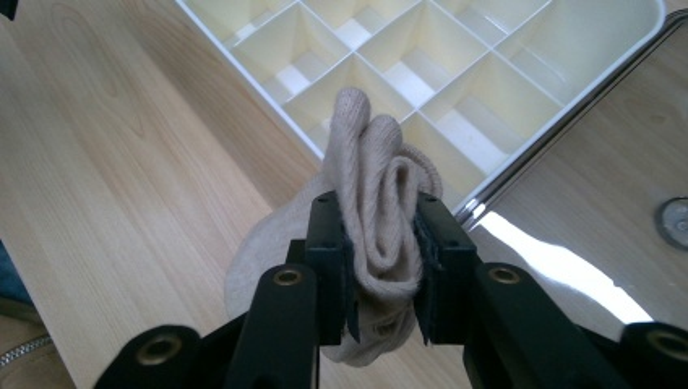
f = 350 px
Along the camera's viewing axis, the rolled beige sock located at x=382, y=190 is 0.090 m out.
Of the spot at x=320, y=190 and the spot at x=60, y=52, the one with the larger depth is the spot at x=60, y=52.
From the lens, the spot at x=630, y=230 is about 0.229 m away.
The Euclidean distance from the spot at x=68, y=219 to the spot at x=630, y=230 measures 0.394 m.
